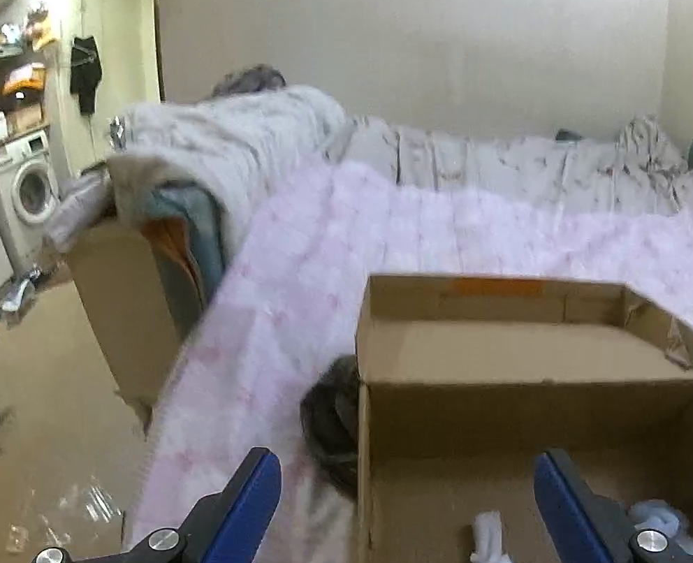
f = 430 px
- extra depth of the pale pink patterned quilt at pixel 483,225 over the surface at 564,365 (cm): 48.0
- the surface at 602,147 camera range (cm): 132.9
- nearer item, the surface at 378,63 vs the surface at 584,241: surface at 584,241
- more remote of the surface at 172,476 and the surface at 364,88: surface at 364,88
